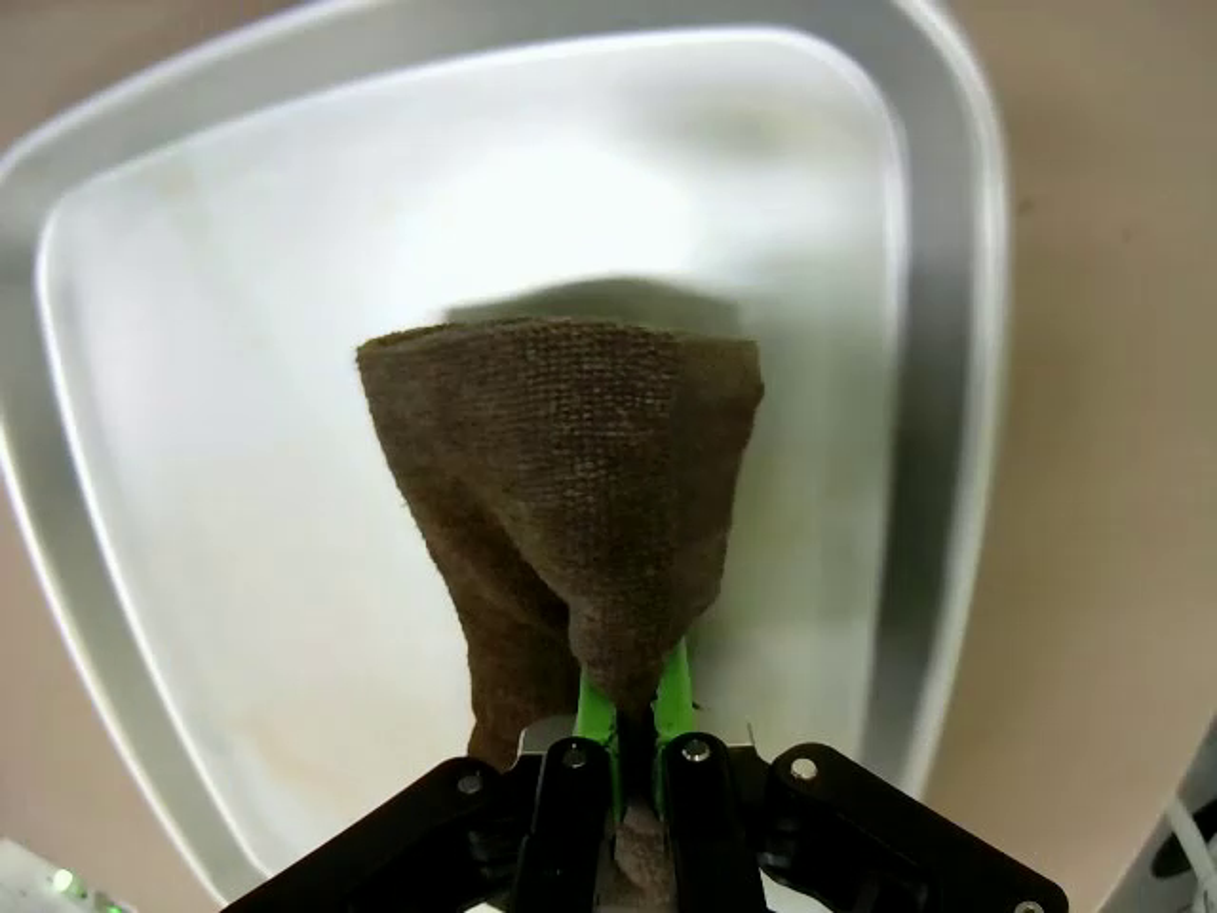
Is the brown cloth @ (x=563, y=455) narrow enough relative to a 40 millimeters gripper opening?
a: No b: Yes
a
Horizontally in the photo, is the path from the brown cloth @ (x=563, y=455) to the metal tray @ (x=339, y=175) to the right or to the left?
a: right b: left
b
Which direction on screen, down or up, brings the brown cloth @ (x=563, y=455) to the metal tray @ (x=339, y=175)?
a: down b: up
b
